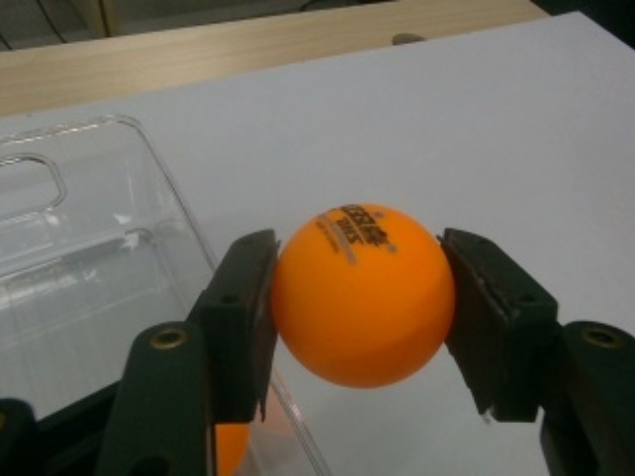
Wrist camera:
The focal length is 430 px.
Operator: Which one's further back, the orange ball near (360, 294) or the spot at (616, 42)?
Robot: The spot at (616, 42).
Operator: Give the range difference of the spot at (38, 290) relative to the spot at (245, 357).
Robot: Approx. 13.6 centimeters.
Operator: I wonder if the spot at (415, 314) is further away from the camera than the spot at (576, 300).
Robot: No.
